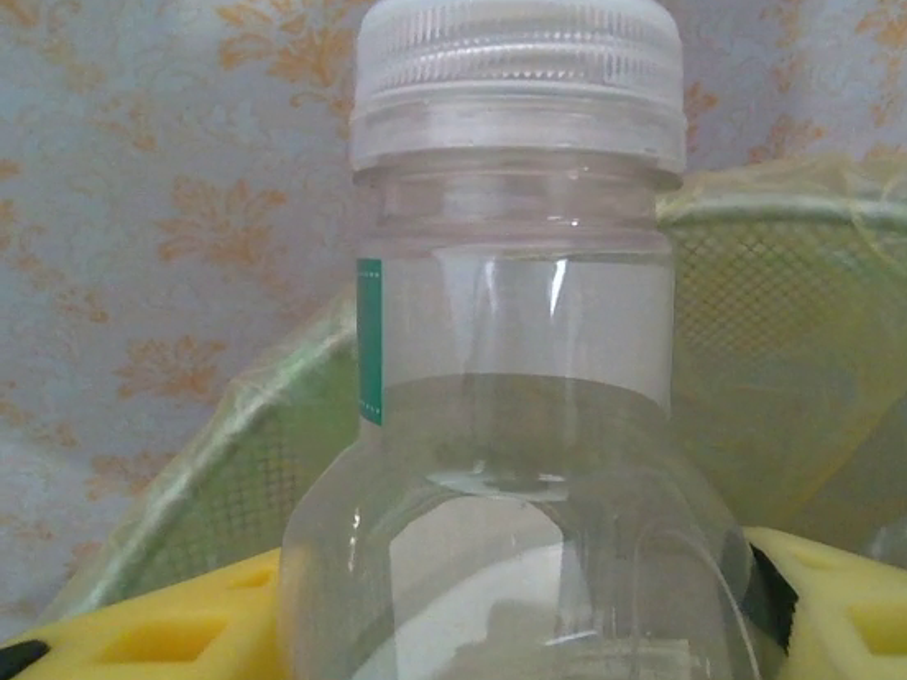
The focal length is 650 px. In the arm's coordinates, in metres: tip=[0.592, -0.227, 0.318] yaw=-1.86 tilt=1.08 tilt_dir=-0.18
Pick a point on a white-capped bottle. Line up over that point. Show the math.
White-capped bottle: at (516, 552)
Spot straight below the gripper: (525, 564)
Error right in the picture ≈ 0.005 m
Error up in the picture ≈ -0.005 m
Picture right, in the arm's axes = (cos(yaw), sin(yaw)) = (cos(-1.86), sin(-1.86)) = (-0.285, -0.958)
Picture up, in the arm's axes = (-sin(yaw), cos(yaw)) = (0.958, -0.285)
Move = error right × picture right + error up × picture up = 0.005 × (-0.285, -0.958) + (-0.005) × (0.958, -0.285) = (-0.006, -0.003) m
Goal = tip + move = (0.592, -0.227) + (-0.006, -0.003) = (0.586, -0.230) m
Length of the move = √((-0.006)² + (-0.003)²) = 0.007 m
Lined up before moving (within 0.02 m)? 0.007 < 0.02, so yes
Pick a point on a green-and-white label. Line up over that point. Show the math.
Green-and-white label: at (370, 270)
Spot straight below the gripper: (525, 564)
Error right in the picture ≈ -0.014 m
Error up in the picture ≈ 0.031 m
Picture right, in the arm's axes = (cos(yaw), sin(yaw)) = (cos(-1.86), sin(-1.86)) = (-0.285, -0.958)
Picture up, in the arm's axes = (-sin(yaw), cos(yaw)) = (0.958, -0.285)
Move = error right × picture right + error up × picture up = -0.014 × (-0.285, -0.958) + 0.031 × (0.958, -0.285) = (0.034, 0.005) m
Goal = tip + move = (0.592, -0.227) + (0.034, 0.005) = (0.626, -0.222) m
Length of the move = √(0.034² + 0.005²) = 0.034 m
Lined up before moving (within 0.02 m)? 0.034 ≥ 0.02, so no
